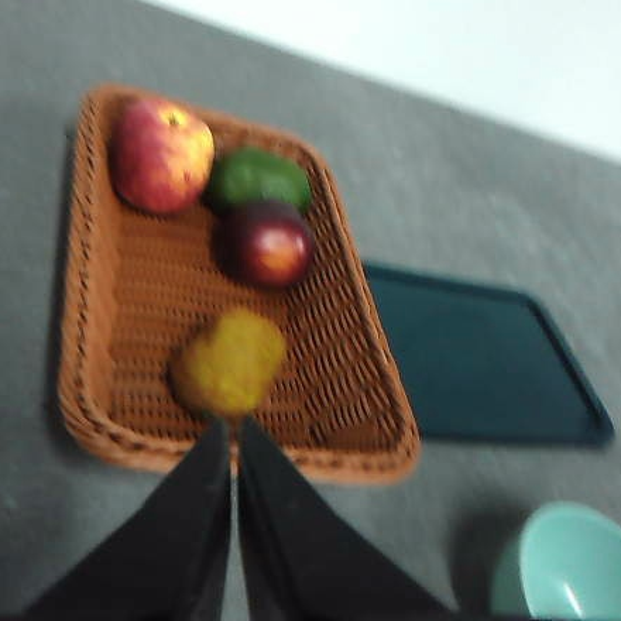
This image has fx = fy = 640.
Would shifting the red-yellow apple to the left, in the camera's view, reduce its clearance from the dark red fruit at (x=267, y=243)? no
If you rotated the image a half turn, which side of the red-yellow apple would the green fruit at (x=256, y=178) be on, left or right? left
Rejecting the object shown higher in the frame, which of the green fruit at (x=256, y=178) or the ochre-brown fruit would be chosen? the ochre-brown fruit
